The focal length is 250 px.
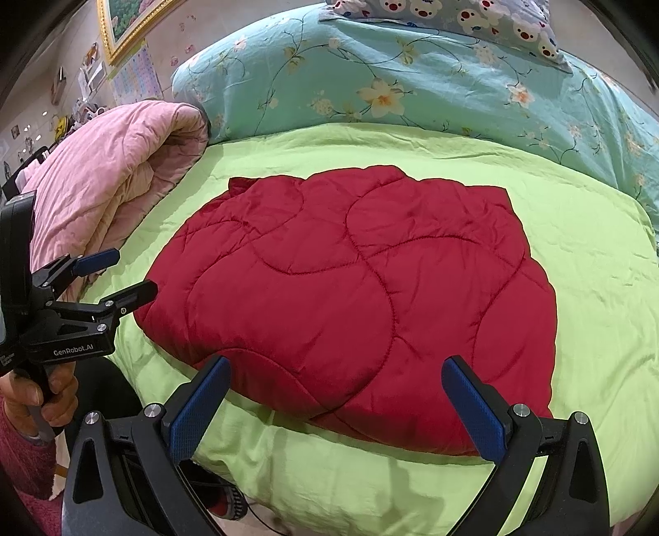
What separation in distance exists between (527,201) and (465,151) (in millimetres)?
186

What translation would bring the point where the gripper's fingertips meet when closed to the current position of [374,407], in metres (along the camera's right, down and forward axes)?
(0.027, 0.052, 0.032)

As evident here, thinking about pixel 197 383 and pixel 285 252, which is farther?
pixel 285 252

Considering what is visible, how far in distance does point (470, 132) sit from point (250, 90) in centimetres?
57.0

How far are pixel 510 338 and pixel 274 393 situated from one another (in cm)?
19.5

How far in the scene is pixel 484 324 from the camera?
0.17m

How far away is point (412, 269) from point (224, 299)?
0.554 feet

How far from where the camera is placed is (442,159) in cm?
47.5

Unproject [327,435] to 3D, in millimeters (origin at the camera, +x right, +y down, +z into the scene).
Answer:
(-6, 144, 207)

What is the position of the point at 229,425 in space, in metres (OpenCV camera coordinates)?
(-0.121, 0.165, 0.240)

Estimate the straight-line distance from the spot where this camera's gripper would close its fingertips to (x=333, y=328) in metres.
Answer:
0.06

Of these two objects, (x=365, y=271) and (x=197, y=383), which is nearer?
(x=197, y=383)

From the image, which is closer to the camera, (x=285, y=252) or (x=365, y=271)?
(x=365, y=271)

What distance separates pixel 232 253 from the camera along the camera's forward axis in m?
0.26

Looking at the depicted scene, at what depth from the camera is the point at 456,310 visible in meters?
0.17

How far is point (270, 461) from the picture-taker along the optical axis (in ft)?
0.68

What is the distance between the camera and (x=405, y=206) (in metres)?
0.25

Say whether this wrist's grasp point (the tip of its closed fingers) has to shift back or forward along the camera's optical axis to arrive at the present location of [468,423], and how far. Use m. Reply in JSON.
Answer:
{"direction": "back", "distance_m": 0.052}

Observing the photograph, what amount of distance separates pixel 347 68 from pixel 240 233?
1.515 ft

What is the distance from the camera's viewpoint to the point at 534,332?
0.497ft

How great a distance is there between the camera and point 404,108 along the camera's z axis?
465mm

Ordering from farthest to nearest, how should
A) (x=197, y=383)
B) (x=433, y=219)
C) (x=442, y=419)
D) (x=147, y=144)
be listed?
(x=147, y=144)
(x=433, y=219)
(x=442, y=419)
(x=197, y=383)

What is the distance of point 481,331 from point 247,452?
26.6 centimetres

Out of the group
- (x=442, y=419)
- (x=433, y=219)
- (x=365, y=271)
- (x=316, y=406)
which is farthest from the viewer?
(x=433, y=219)

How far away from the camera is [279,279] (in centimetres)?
21.7

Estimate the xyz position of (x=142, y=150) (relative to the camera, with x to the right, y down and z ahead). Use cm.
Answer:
(-49.7, -33.9, 44.9)

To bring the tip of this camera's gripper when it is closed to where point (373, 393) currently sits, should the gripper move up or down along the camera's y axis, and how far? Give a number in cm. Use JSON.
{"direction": "down", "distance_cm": 4.2}
